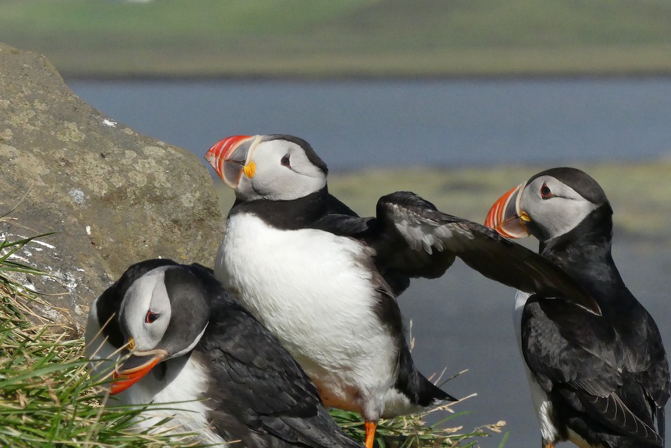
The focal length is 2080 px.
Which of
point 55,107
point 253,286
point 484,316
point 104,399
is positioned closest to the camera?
point 104,399

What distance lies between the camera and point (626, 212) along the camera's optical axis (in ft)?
76.3

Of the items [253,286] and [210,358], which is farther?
[253,286]

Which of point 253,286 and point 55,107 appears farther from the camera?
point 55,107

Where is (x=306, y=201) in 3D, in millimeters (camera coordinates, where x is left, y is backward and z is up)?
(125, -9110, 99)

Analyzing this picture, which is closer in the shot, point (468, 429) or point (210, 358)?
point (210, 358)

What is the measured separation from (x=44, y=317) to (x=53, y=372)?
211 cm

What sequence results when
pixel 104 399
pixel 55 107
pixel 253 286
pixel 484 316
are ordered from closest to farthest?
1. pixel 104 399
2. pixel 253 286
3. pixel 55 107
4. pixel 484 316

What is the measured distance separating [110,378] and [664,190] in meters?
19.3

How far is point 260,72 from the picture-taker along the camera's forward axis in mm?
73780

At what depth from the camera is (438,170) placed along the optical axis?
30558 millimetres

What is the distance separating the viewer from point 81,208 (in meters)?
10.4

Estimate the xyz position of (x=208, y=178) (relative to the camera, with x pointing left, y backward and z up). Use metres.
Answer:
(0.68, -11.21, 0.25)

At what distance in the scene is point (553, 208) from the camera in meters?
9.54

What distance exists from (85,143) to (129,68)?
210ft

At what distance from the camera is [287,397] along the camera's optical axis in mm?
7554

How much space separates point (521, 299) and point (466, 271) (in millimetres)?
10733

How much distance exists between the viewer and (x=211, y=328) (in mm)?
7532

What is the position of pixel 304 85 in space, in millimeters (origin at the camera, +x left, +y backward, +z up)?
(966, -64956, 4323)

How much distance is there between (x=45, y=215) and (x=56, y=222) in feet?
0.19

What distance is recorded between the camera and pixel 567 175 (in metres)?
9.51

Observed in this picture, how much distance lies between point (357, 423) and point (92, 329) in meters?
2.57

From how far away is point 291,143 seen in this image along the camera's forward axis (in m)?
9.11
